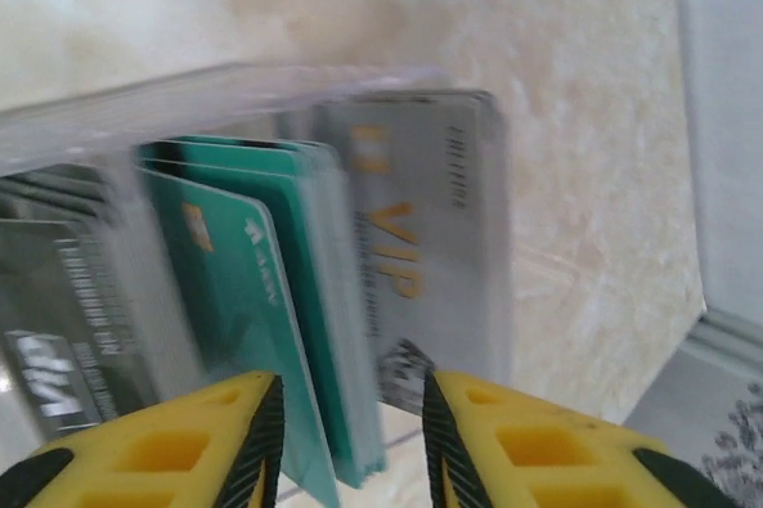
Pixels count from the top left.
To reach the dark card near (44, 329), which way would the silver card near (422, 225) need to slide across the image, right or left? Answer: left
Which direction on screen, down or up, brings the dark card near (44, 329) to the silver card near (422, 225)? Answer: up
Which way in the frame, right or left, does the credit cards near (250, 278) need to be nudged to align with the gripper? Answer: right
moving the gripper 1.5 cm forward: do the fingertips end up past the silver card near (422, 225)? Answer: no
